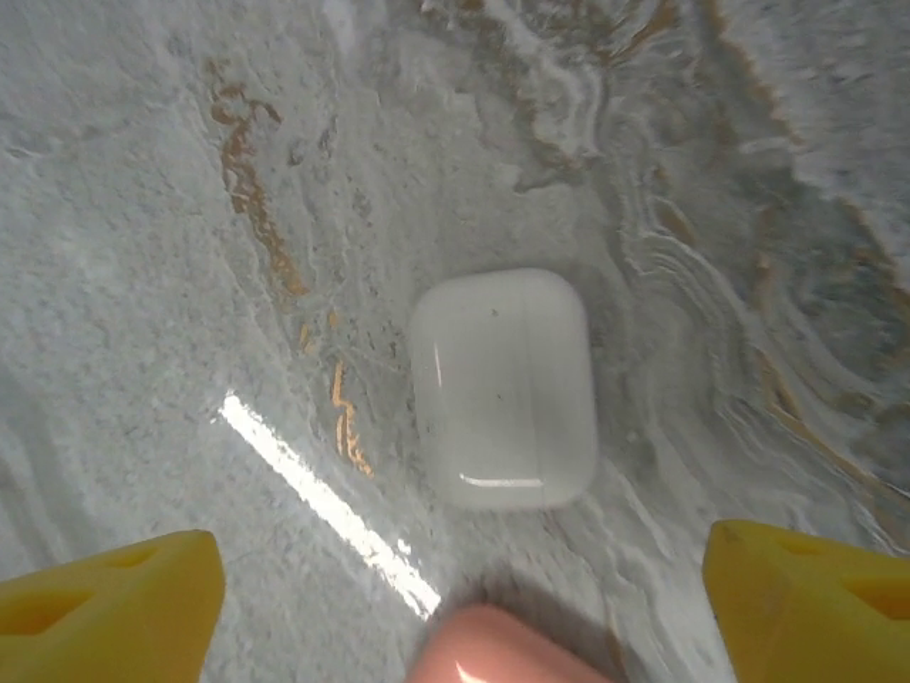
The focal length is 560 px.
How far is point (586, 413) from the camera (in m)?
0.134
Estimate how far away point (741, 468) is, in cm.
14.6
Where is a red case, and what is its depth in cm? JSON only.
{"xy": [491, 648], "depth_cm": 14.0}
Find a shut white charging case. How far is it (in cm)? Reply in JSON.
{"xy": [501, 389], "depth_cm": 13.3}
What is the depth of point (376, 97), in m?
0.152
